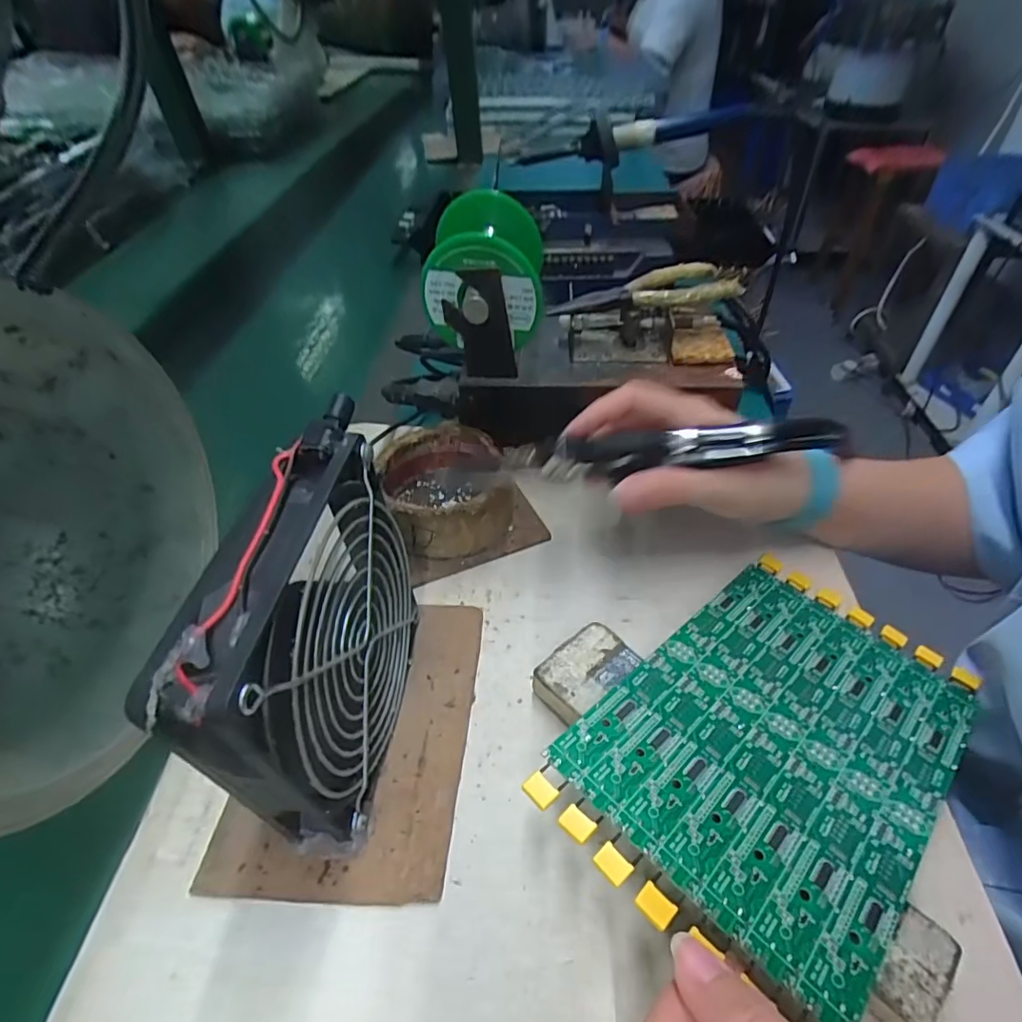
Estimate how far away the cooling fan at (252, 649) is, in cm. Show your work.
Edges: (352, 399), (142, 731)
Physical size: about 15.3 cm
Apparent size = sqrt((352 - 142)^2 + (731 - 399)^2) = 393 px
Focal length: about 540 px
Distance from the camera = focal length * physical size / apparent size = 540 * 15.3 / 393 = 21.0 cm
